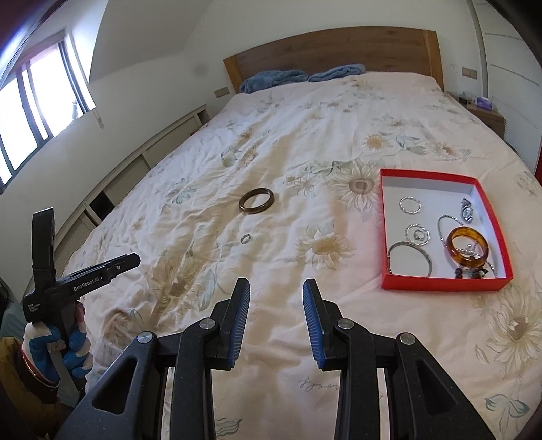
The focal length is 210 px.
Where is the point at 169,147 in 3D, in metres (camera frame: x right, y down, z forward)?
(-0.975, -0.763, 1.628)

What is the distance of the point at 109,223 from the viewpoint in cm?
67.0

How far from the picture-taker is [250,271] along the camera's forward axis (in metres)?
0.319

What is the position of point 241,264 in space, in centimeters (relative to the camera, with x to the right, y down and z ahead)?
(-5.6, 5.5, 33.2)

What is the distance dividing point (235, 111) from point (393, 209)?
1.293 metres

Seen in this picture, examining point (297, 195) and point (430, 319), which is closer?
point (430, 319)

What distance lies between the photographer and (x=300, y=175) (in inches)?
17.71

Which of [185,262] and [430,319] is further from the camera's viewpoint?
[185,262]

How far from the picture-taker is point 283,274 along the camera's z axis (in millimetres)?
295

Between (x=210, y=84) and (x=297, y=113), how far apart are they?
1.580 m

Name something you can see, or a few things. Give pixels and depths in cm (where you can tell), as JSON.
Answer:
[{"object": "dark brown bangle", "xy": [256, 200]}, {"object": "bedspread", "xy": [305, 142], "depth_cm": 56.0}, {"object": "box", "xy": [440, 283], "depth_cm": 18.3}, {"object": "small silver ring", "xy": [245, 239]}, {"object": "brown wooden headboard", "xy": [339, 51]}, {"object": "amber bangle", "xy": [468, 246]}]

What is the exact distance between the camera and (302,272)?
288 mm

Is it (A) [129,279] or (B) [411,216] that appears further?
(A) [129,279]

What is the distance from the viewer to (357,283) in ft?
0.821

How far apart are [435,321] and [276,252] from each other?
252mm

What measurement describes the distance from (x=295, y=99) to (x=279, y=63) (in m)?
0.771

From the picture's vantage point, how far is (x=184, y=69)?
4.987 ft

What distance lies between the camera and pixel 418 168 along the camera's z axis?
348mm
